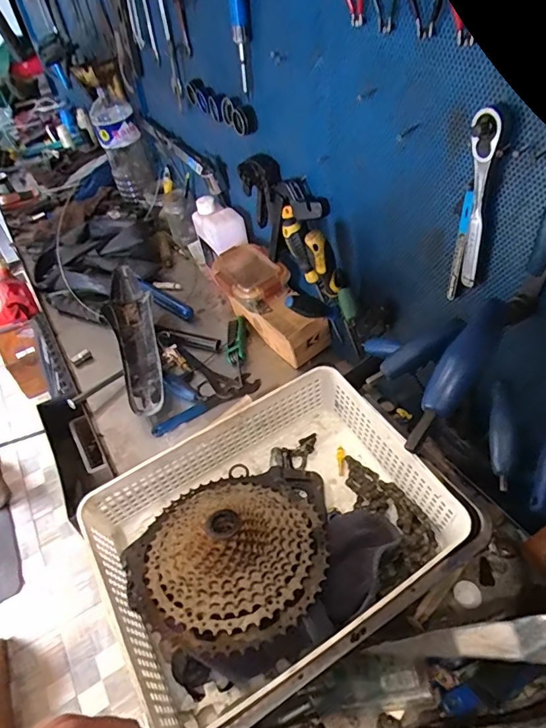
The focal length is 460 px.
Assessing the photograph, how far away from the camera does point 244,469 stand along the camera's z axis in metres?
0.580

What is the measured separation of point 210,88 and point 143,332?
17.38 inches

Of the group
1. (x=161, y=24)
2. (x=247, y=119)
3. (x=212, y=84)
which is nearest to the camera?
(x=247, y=119)

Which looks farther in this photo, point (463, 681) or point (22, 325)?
point (22, 325)

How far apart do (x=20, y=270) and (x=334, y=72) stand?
242.2cm

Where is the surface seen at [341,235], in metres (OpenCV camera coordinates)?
(0.097, -0.181, 0.657)

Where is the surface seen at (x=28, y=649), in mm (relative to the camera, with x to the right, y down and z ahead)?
(-688, 802, 1303)

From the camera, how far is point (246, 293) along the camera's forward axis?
766mm

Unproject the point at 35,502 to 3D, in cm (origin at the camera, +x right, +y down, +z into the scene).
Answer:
(-83.3, 48.6, 162.6)

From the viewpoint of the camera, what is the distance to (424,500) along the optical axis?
1.643ft

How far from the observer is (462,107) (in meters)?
0.422

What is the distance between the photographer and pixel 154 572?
0.455 meters

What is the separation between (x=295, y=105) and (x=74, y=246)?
700 mm

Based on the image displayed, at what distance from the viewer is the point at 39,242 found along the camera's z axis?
117.9 centimetres

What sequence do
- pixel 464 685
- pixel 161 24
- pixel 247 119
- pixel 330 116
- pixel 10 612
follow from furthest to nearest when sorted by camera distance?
pixel 10 612, pixel 161 24, pixel 247 119, pixel 330 116, pixel 464 685

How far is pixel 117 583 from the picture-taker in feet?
1.526

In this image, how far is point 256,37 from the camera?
615mm

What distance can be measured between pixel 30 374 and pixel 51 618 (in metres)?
0.960

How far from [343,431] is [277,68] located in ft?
1.559

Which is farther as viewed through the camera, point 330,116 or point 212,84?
point 212,84

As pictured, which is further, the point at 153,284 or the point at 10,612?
the point at 10,612

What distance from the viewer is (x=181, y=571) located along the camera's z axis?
0.445 m

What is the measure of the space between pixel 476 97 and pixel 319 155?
0.810 feet
